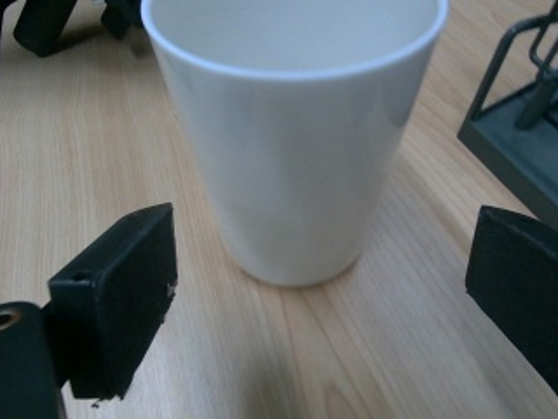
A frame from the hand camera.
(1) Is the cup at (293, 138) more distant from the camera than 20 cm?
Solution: nope
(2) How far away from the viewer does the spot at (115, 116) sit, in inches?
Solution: I'd say 8.9 in.
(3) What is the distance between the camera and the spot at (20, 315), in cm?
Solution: 6.1 cm.
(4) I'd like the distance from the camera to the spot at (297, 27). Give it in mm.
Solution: Estimated at 135 mm.
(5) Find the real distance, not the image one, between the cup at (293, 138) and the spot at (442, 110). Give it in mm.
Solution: 169 mm
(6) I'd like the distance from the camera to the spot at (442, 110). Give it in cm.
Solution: 22.0 cm.
